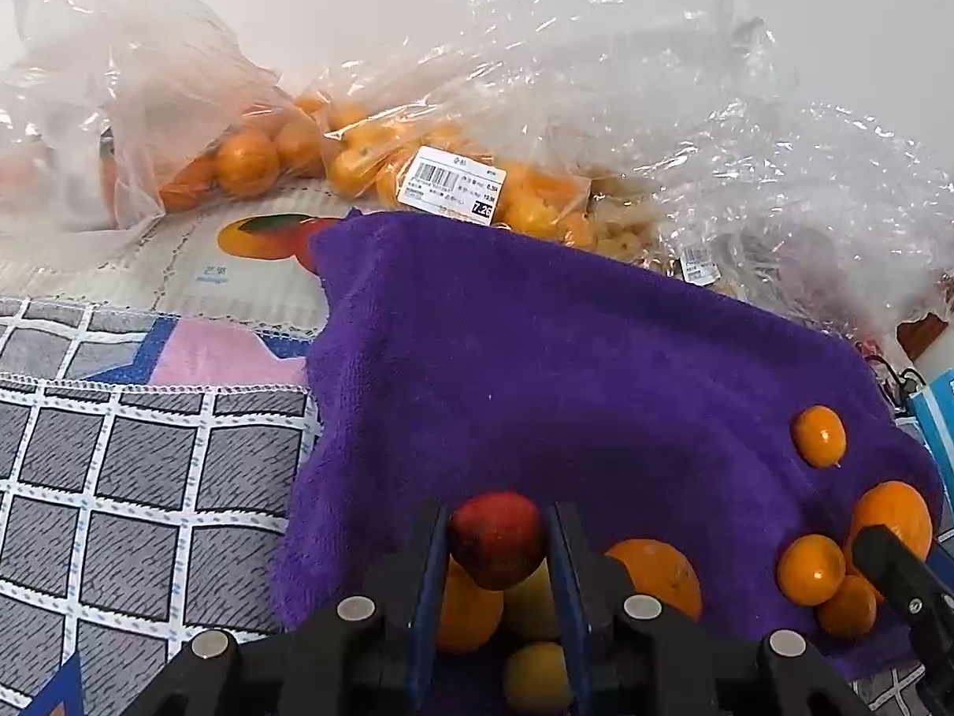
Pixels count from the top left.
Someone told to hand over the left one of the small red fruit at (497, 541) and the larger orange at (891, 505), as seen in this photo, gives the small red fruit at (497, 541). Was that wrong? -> no
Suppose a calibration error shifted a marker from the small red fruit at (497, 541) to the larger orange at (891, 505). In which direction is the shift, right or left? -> right
